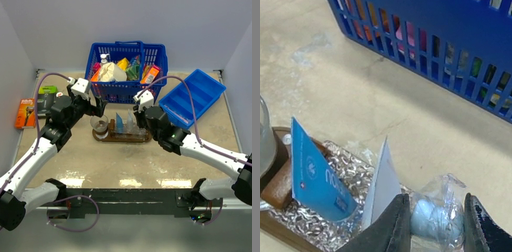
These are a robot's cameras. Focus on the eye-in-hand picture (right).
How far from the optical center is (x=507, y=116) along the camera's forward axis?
37.9 cm

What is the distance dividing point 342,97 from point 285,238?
17.4 centimetres

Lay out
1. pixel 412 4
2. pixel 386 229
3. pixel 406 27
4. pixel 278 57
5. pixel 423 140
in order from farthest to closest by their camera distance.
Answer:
pixel 278 57, pixel 423 140, pixel 406 27, pixel 412 4, pixel 386 229

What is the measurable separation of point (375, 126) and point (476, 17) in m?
0.174

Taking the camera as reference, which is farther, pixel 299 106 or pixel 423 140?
pixel 299 106

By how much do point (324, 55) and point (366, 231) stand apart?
1.236 feet

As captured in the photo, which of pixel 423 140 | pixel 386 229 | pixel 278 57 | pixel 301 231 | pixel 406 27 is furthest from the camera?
pixel 278 57

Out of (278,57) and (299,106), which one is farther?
(278,57)

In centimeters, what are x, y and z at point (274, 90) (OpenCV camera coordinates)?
(-12.9, -4.0, 43.2)

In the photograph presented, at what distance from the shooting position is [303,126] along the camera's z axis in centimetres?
40.9

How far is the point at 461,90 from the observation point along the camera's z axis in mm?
394

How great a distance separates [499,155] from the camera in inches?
14.85

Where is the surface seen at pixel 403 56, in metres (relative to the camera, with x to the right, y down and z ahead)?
(0.022, -0.082, 0.420)

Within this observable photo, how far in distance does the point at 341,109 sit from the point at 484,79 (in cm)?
16.9

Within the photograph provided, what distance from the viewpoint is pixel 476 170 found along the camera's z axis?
14.58 inches

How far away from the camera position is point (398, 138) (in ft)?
1.292

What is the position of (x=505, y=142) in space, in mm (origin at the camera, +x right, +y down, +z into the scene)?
(139, 19, 384)

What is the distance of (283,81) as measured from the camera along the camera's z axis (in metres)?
0.437

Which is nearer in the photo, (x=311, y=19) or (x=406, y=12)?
(x=406, y=12)

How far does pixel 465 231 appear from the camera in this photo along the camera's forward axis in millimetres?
116

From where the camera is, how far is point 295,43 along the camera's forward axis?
0.463 m

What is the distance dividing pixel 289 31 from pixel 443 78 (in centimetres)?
21.0

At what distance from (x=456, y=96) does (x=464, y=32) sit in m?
0.120
